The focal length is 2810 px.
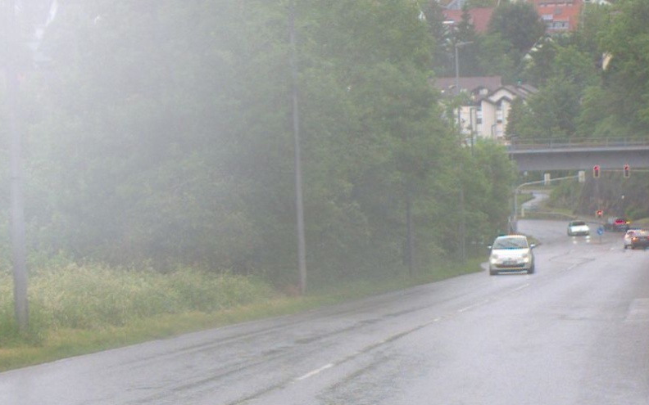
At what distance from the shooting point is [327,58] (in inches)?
2769

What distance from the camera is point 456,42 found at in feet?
261

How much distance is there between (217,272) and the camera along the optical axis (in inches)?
2210

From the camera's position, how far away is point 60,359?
3555 cm

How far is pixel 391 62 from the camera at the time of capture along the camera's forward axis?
7826 cm
